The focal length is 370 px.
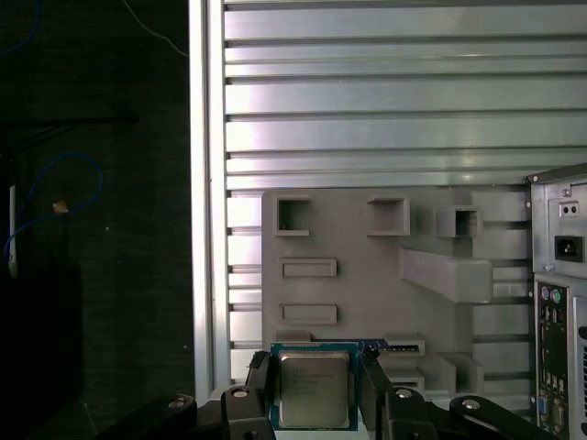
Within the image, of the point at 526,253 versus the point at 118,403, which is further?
the point at 118,403

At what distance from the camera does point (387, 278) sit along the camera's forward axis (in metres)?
0.376

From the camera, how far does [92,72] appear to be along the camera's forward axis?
4.086 ft

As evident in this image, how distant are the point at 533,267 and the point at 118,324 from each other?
1.238 metres

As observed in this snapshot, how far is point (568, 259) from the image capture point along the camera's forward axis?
34.2 cm

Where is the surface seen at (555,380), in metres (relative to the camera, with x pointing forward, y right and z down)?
(0.344, 0.252, 0.149)

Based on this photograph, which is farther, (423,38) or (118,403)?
(118,403)

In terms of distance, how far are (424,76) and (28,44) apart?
1.447 metres

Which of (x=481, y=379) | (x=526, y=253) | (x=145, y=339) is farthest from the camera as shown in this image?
(x=145, y=339)

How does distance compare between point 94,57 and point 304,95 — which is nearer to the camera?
point 304,95

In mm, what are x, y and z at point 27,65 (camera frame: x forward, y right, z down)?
(1250, -923, -556)

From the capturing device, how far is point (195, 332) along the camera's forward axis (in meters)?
0.385

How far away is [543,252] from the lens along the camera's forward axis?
371mm

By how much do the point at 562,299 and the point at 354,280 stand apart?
0.191 metres

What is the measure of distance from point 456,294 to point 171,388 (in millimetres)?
1230

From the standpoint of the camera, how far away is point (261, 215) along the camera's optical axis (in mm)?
382

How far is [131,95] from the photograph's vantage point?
1.240m

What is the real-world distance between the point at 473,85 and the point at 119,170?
116.2 cm

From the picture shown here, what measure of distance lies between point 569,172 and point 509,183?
2.54 inches

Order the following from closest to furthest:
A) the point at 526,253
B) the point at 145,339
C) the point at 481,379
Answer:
the point at 481,379 < the point at 526,253 < the point at 145,339

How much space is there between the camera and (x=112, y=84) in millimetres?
1242

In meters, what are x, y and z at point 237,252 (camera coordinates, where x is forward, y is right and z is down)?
(0.386, -0.058, 0.029)

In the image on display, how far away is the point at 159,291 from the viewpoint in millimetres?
1233
